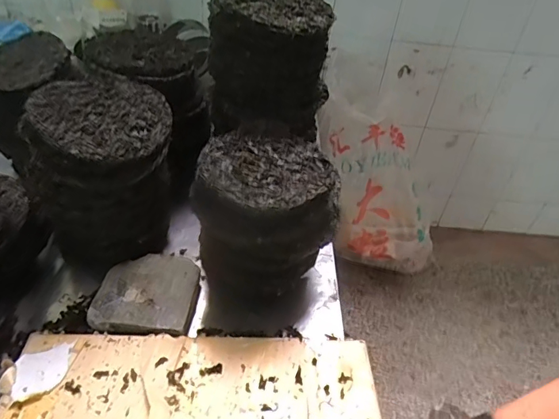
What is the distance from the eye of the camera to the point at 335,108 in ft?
4.354

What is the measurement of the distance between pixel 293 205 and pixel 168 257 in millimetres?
290

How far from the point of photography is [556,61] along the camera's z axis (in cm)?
134.2

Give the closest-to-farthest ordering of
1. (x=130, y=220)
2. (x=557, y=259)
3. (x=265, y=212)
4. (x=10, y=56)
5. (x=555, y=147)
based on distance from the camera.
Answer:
(x=265, y=212)
(x=130, y=220)
(x=10, y=56)
(x=555, y=147)
(x=557, y=259)

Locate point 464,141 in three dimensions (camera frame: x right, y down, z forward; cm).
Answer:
(67.8, -24.9, 163.8)

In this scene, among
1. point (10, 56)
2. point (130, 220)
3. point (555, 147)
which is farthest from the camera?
point (555, 147)

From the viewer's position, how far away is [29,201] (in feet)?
2.443

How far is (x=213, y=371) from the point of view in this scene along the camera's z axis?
63.8 cm

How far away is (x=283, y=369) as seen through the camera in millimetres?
650

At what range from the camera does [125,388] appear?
23.98 inches

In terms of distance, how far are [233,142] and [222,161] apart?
5.0 cm

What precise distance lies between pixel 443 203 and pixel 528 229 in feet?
1.315

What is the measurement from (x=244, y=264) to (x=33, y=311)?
352mm

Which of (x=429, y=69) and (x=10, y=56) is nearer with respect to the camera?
(x=10, y=56)

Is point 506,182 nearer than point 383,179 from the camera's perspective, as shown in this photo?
No

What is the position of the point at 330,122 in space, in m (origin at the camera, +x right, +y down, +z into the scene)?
(0.154, -0.264, 1.358)

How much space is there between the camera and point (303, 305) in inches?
30.43

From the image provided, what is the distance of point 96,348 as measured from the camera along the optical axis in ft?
2.145

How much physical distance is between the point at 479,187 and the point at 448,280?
1.305 feet

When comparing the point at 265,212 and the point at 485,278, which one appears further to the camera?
the point at 485,278

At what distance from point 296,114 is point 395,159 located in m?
0.756

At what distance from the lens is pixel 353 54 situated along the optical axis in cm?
135.7

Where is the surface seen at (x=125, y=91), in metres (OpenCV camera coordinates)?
(-0.247, -0.188, 0.717)
